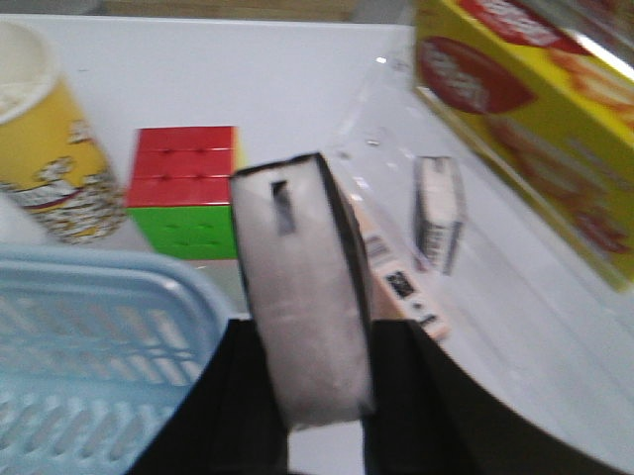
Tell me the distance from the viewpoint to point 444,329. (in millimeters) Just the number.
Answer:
335
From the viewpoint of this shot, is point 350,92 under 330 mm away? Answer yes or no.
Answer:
no
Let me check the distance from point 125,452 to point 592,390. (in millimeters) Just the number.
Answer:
368
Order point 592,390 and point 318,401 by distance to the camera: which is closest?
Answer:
point 318,401
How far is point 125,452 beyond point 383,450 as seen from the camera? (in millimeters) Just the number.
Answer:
295
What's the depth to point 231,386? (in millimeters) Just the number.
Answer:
88
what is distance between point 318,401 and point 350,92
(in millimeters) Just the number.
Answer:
539
